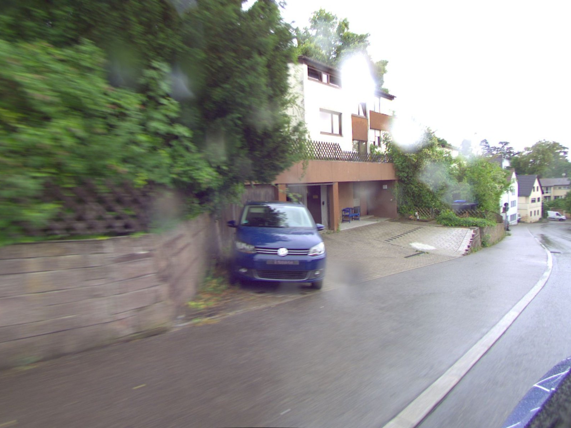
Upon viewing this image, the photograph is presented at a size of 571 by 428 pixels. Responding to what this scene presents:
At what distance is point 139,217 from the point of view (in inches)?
152

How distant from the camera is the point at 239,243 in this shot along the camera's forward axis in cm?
622

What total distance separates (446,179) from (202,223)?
19.0 meters

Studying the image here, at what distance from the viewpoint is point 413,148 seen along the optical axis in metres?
21.5

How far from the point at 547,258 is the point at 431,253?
13.8 ft

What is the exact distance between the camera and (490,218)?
18.7 m

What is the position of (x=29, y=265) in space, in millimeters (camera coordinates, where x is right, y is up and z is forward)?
(-2301, -447, 3044)

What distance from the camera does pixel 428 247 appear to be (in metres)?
14.7

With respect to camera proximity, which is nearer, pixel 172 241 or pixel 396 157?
pixel 172 241

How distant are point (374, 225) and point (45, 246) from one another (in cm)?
1635

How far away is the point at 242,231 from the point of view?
635 cm

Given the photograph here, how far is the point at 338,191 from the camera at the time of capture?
1988 cm

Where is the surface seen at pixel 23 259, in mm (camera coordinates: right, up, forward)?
(-2332, -390, 3005)

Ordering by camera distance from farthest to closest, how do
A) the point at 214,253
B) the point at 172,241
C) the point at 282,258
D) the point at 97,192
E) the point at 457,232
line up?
the point at 457,232
the point at 214,253
the point at 282,258
the point at 172,241
the point at 97,192

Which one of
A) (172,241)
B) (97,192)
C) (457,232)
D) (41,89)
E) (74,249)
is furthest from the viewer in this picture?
(457,232)

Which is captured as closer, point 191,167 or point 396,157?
point 191,167

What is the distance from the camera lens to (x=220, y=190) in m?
8.36

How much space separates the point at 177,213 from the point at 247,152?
2.58 meters

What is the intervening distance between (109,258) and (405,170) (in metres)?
20.8

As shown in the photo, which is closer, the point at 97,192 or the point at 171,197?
the point at 97,192

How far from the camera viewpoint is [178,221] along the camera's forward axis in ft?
17.3

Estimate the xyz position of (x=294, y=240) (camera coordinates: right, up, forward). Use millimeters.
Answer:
(156, -441, 6092)

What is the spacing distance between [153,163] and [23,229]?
1.66 m
